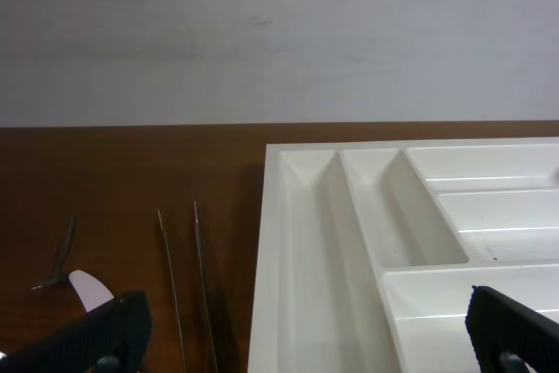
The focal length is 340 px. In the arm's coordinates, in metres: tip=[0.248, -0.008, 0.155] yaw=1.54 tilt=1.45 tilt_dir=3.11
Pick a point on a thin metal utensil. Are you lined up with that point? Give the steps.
Thin metal utensil: pixel (157, 208)
Going straight down, the gripper lands: below the image
Error right in the image ≈ -0.181 m
Error up in the image ≈ 0.259 m
Image right, in the arm's axes = (cos(yaw), sin(yaw)) = (cos(1.54), sin(1.54)) = (0.031, 1.000)
Image up, in the arm's axes = (-sin(yaw), cos(yaw)) = (-1.000, 0.031)
Move = error right × image right + error up × image up = -0.181 × (0.031, 1.000) + 0.259 × (-1.000, 0.031) = (-0.265, -0.173) m
Target = tip + move = (0.248, -0.008) + (-0.265, -0.173) = (-0.017, -0.181) m
Length of the move = √((-0.265)² + (-0.173)²) = 0.316 m
Lined up (within 0.02 m)? 0.316 ≥ 0.02, so no
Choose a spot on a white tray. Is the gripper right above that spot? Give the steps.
White tray: pixel (404, 222)
Going straight down, the gripper lands: below the image
Error right in the image ≈ 0.105 m
Error up in the image ≈ 0.231 m
Image right, in the arm's axes = (cos(yaw), sin(yaw)) = (cos(1.54), sin(1.54)) = (0.031, 1.000)
Image up, in the arm's axes = (-sin(yaw), cos(yaw)) = (-1.000, 0.031)
Move = error right × image right + error up × image up = 0.105 × (0.031, 1.000) + 0.231 × (-1.000, 0.031) = (-0.228, 0.112) m
Target = tip + move = (0.248, -0.008) + (-0.228, 0.112) = (0.020, 0.104) m
Length of the move = √((-0.228)² + 0.112²) = 0.254 m
Lined up (within 0.02 m)? 0.254 ≥ 0.02, so no
